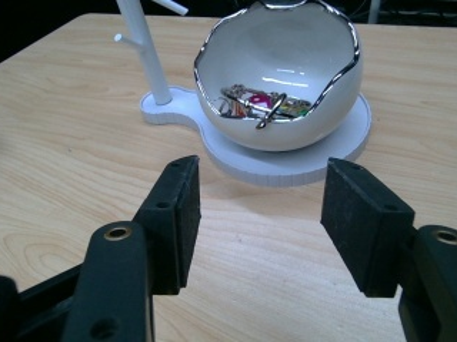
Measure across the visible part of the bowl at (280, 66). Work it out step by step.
Actual size ≈ 12.5 cm
Edge pixels: (196, 81), (360, 72)
Size in the image = √((360 − 196)² + (81 − 72)²) = 164 px
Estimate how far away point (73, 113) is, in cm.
40.6
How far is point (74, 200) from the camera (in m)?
0.298
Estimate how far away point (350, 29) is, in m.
0.232
